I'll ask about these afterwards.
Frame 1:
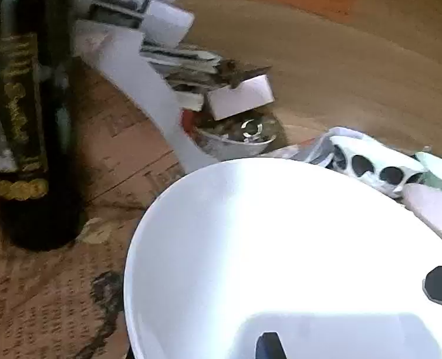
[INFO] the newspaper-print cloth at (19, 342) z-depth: 0.173 meters.
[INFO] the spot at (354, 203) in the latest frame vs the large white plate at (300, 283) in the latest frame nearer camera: The large white plate at (300, 283) in the latest frame.
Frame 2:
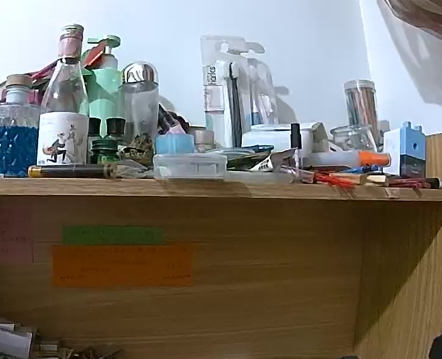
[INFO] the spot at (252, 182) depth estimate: 0.360 meters.
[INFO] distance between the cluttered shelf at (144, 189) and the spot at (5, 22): 0.424 meters.
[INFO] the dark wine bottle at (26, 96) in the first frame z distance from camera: 0.191 meters.
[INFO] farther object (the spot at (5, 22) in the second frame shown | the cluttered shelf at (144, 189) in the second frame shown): The spot at (5, 22) in the second frame shown.
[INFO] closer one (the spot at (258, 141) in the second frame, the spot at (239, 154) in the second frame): The spot at (239, 154) in the second frame.
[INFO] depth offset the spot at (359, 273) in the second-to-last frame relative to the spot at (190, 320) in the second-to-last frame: 0.057 meters.
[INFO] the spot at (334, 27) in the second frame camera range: 0.692 meters.
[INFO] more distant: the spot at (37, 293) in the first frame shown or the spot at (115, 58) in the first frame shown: The spot at (115, 58) in the first frame shown.
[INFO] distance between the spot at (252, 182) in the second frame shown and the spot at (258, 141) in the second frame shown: 0.140 meters.
